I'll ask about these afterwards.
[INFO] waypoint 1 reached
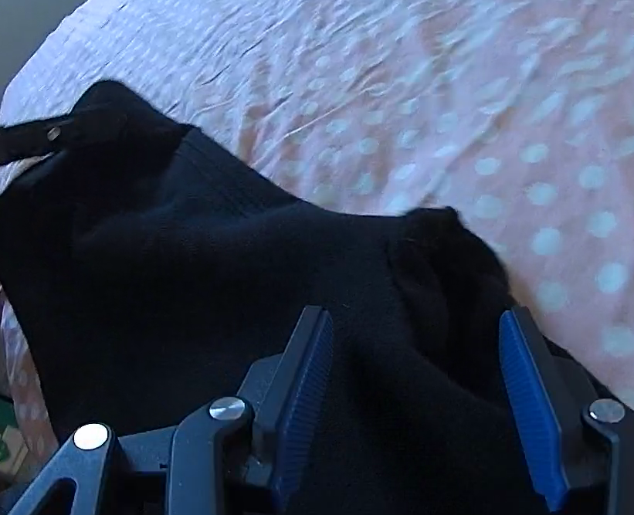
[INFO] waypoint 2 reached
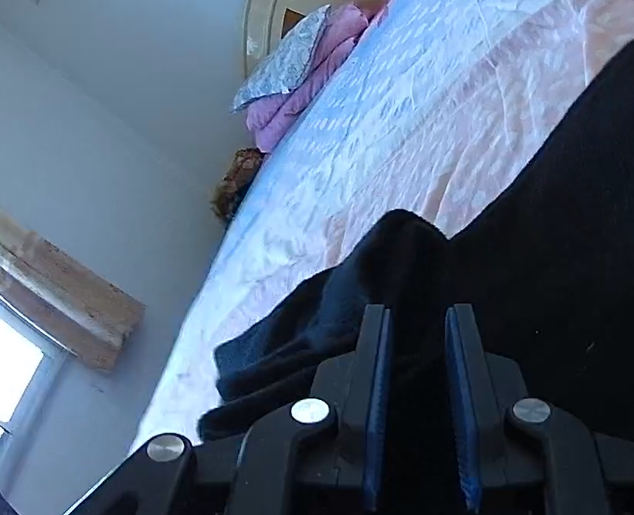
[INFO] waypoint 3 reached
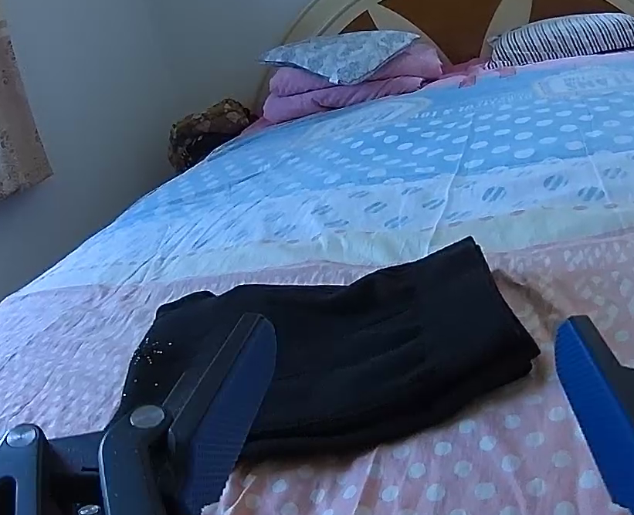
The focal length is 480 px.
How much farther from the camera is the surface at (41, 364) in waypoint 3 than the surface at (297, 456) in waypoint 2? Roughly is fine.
394 millimetres

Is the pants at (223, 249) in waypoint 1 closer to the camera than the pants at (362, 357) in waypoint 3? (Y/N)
Y

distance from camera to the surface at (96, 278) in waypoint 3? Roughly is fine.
677 millimetres

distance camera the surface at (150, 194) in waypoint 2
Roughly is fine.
2239 millimetres

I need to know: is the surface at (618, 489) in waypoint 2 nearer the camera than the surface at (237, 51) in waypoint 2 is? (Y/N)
Y

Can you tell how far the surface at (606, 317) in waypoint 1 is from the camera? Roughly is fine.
114 millimetres

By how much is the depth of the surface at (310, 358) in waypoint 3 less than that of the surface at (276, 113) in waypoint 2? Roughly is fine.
1238 millimetres

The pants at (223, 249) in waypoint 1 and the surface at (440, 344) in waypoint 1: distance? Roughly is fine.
87 millimetres

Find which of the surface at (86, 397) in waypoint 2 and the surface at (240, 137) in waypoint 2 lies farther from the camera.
the surface at (240, 137) in waypoint 2

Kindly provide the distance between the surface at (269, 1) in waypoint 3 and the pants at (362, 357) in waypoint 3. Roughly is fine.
1908 millimetres

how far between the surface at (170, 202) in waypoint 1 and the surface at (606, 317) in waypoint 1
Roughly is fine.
180 millimetres

